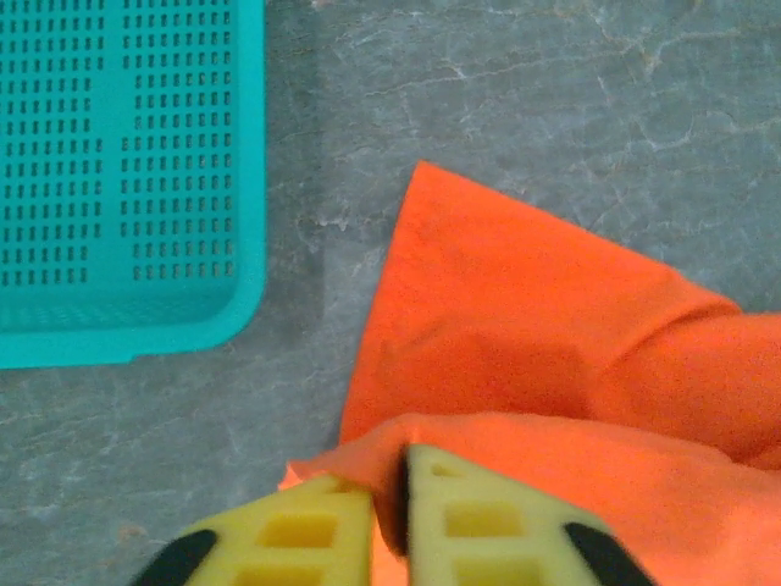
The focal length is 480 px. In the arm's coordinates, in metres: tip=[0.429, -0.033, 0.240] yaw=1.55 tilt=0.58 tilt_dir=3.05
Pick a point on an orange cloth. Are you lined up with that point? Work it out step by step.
Orange cloth: at (532, 348)
Going straight down, the gripper lands at: (379, 390)
Gap right in the picture ~ 0.094 m
Gap up in the picture ~ 0.025 m
Picture right, in the arm's axes = (cos(yaw), sin(yaw)) = (cos(1.55), sin(1.55)) = (0.021, 1.000)
Picture up, in the arm's axes = (-sin(yaw), cos(yaw)) = (-1.000, 0.021)
Move = gap right * picture right + gap up * picture up = 0.094 * (0.021, 1.000) + 0.025 * (-1.000, 0.021) = (-0.023, 0.095) m
Target = tip + move = (0.429, -0.033) + (-0.023, 0.095) = (0.406, 0.062) m
Distance to move = sqrt((-0.023)**2 + 0.095**2) = 0.098 m
Lined up (within 0.02 m)? 0.098 >= 0.02, so no
